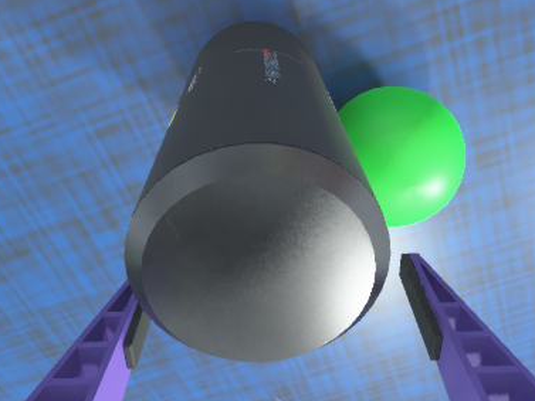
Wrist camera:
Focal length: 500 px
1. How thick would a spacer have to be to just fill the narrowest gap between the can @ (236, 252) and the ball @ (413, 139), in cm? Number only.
0.5
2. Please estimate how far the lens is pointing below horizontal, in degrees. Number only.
60
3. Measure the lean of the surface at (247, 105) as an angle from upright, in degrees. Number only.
0
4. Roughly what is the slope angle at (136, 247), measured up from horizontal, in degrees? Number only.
44
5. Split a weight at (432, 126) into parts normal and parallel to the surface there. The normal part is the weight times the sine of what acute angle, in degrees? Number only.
40
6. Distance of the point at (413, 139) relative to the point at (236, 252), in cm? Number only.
10.3
